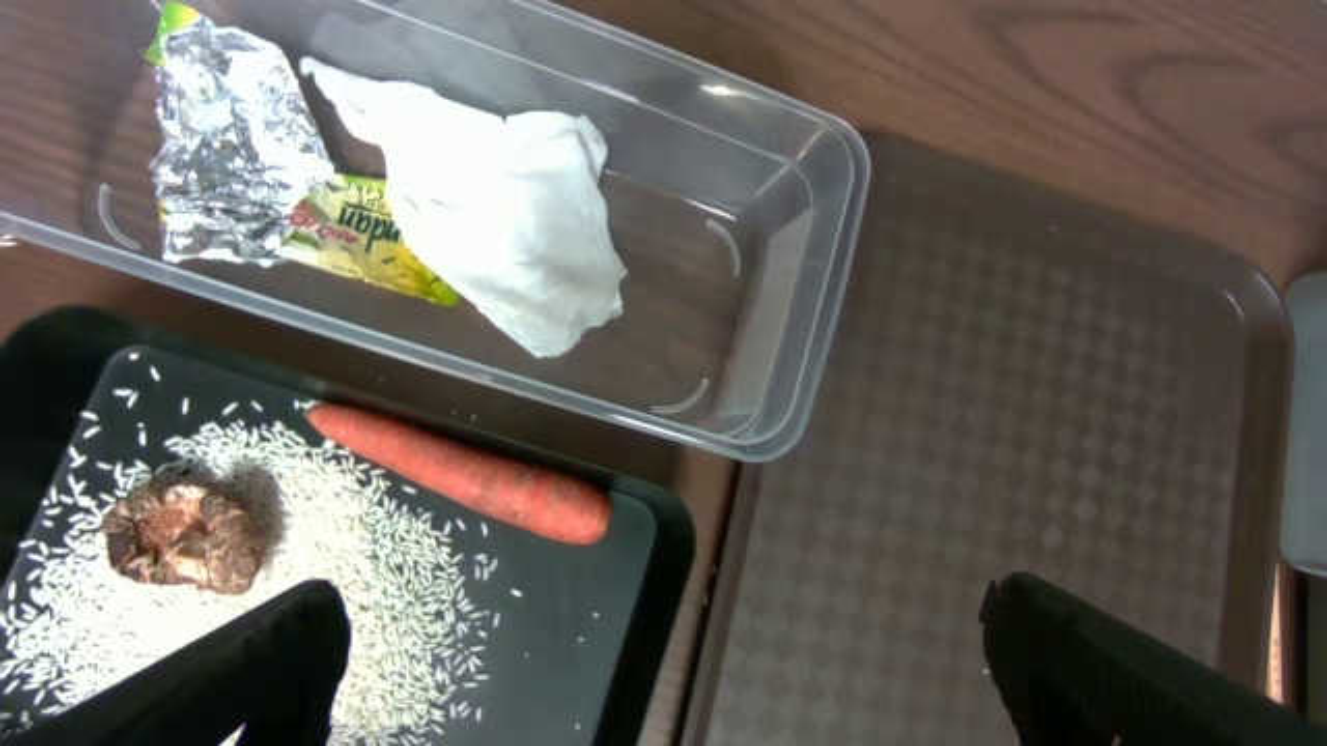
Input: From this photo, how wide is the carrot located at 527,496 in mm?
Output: 22 mm
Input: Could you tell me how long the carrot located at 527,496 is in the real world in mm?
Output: 132 mm
